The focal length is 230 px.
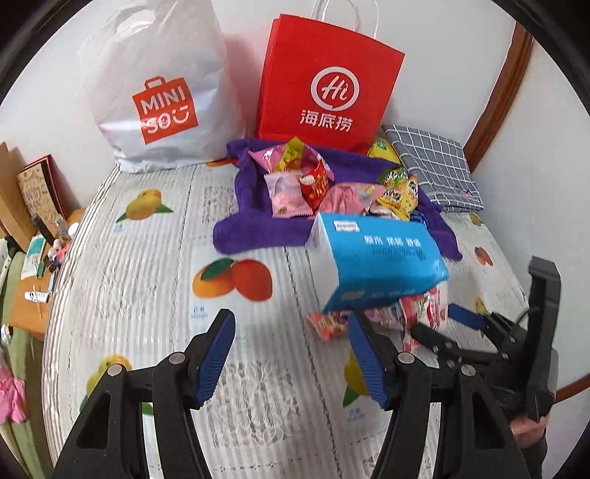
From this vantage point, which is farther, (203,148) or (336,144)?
(336,144)

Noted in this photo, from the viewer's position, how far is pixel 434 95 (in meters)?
0.393

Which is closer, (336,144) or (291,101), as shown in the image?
(291,101)

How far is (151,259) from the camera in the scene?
0.220 metres

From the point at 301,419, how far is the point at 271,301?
0.382 ft

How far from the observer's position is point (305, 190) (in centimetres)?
28.3

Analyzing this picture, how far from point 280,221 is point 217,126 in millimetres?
196

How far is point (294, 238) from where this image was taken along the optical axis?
0.260 metres

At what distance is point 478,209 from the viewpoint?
0.471 meters

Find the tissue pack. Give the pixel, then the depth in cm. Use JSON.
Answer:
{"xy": [376, 258], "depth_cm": 20.3}

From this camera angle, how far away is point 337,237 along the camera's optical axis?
0.209 metres

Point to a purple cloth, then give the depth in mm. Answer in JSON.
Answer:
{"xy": [258, 224], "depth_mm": 237}

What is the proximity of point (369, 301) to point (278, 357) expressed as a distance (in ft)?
0.344

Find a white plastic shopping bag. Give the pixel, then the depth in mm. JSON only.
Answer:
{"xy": [162, 95], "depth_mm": 220}

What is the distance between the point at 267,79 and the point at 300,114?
0.280 ft

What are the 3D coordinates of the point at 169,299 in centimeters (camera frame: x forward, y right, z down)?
(19.7, -11.9, 4.3)

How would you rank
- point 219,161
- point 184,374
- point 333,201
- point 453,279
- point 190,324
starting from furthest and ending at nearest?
point 219,161 > point 453,279 > point 333,201 > point 190,324 > point 184,374

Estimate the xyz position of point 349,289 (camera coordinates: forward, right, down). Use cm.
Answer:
(19.5, 5.3, 3.0)

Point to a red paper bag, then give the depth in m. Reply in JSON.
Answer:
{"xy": [328, 92], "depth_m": 0.299}

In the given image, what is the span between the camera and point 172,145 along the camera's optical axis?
0.929 ft

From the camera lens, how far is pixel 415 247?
0.733 ft
